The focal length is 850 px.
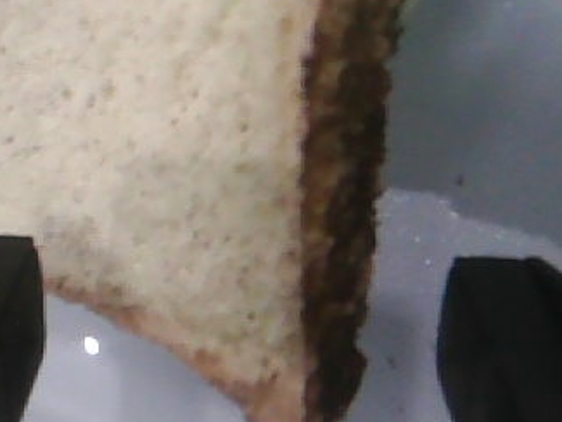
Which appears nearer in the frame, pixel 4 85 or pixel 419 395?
pixel 4 85

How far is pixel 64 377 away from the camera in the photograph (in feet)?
0.759

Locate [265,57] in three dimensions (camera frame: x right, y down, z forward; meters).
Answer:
(-0.002, -0.019, 0.102)

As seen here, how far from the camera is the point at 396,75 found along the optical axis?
134mm

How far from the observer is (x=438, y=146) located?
135 mm

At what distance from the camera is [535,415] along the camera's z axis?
85 mm

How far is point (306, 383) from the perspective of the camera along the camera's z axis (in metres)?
0.111

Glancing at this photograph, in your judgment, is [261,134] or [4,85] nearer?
[261,134]

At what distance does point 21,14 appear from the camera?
0.438 ft

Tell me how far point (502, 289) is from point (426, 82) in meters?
0.041

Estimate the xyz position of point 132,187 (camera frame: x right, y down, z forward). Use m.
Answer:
(-0.022, -0.003, 0.124)

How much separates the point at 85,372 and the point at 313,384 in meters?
0.128

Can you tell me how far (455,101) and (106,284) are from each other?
0.060 m

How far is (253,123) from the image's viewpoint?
0.106 metres

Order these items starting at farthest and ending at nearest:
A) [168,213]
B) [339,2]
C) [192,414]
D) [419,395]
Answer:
[192,414]
[419,395]
[168,213]
[339,2]

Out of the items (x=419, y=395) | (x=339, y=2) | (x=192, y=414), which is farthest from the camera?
(x=192, y=414)

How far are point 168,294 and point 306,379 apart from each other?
0.080 feet

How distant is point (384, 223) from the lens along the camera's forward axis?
148 mm

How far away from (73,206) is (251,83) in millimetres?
43

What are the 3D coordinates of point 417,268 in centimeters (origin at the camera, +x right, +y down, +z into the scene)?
(2.3, 1.0, 14.8)

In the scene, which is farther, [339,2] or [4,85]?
[4,85]

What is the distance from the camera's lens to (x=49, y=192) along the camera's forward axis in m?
0.136

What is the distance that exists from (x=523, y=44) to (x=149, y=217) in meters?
0.059
